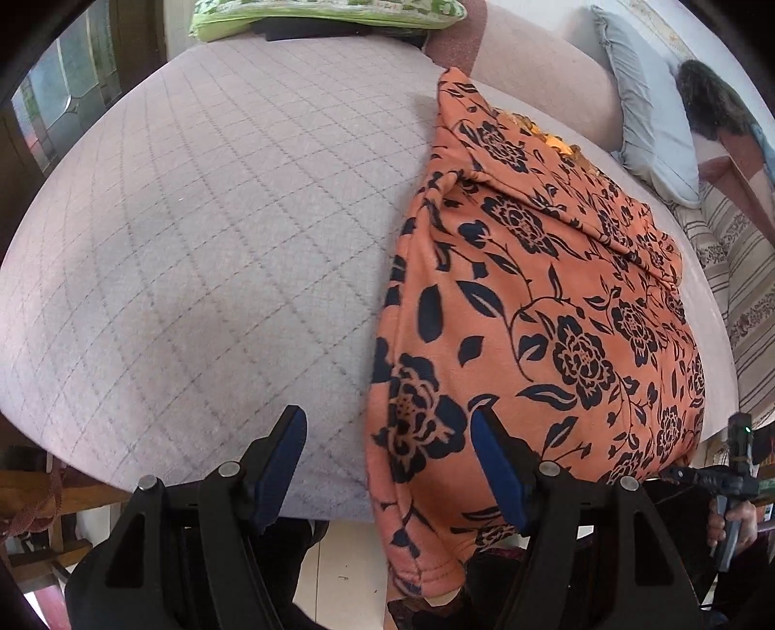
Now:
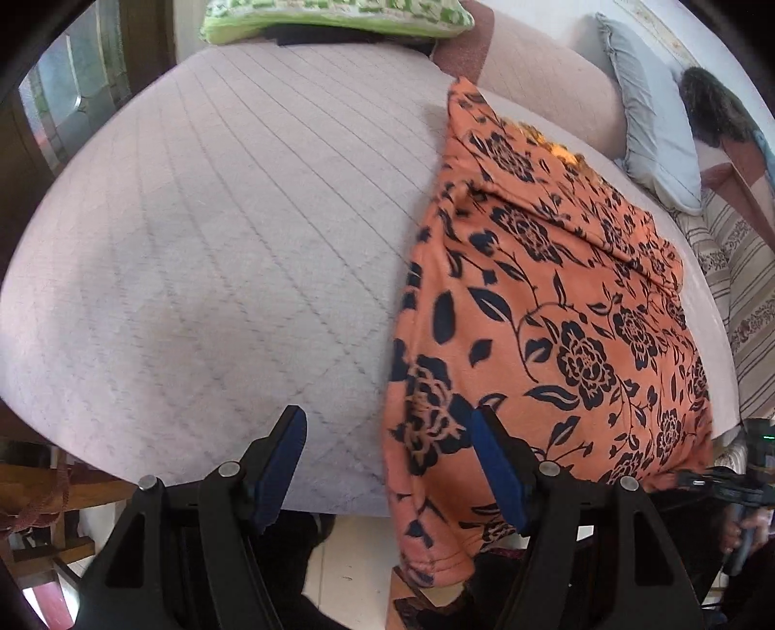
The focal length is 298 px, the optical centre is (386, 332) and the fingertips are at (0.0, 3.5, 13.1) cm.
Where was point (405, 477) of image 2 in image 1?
[388, 484]
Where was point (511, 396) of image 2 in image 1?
[504, 396]
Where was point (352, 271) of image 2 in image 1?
[334, 267]
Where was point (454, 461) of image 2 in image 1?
[443, 466]
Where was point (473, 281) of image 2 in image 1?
[462, 275]
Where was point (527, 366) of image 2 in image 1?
[521, 364]
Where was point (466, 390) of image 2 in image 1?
[455, 391]
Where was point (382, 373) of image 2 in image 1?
[364, 373]
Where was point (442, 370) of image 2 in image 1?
[429, 369]
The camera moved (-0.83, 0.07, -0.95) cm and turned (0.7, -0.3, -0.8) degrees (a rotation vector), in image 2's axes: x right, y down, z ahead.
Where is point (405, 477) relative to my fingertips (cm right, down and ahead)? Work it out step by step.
In image 1: (388, 484)
Lens distortion: small
Without the rotation = (388, 484) rotated by (-0.7, 0.3, 0.8) degrees = (387, 489)
Shift in x = 387 − 405 = -18 px
Pixels from centre = 387 − 386 = 1 px
Depth = (focal length × move right − pixels from centre × move ahead) ÷ shift = (298 × (-0.83) − 1 × (-0.95)) ÷ (-18) = (-247.34 − (-0.95)) ÷ (-18) = -246.39 ÷ (-18) = 13.7 cm
Right of the camera ≈ 0.9 cm
Down from the camera ≈ 7.3 cm
Offset = (right, down, depth) − fingertips = (0.9, 7.3, 13.7) − (0.0, 3.5, 13.1) = (0.9, 3.8, 0.6) cm
If I closed now, would that point be between the fingertips? no
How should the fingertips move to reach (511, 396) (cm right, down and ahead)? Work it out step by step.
In image 1: (504, 396)
Lens distortion: small
Without the rotation = (504, 396) rotated by (-0.7, 0.3, 0.8) degrees = (505, 402)
Shift in x = 505 − 511 = -6 px, too small to triangulate
Estimated depth ≈ 16.1 cm
Right of the camera ≈ 7.3 cm
Down from the camera ≈ 3.8 cm
Offset = (right, down, depth) − fingertips = (7.3, 3.8, 16.1) − (0.0, 3.5, 13.1) = (7.3, 0.3, 3.0) cm
If I closed now, would that point be between the fingertips? no
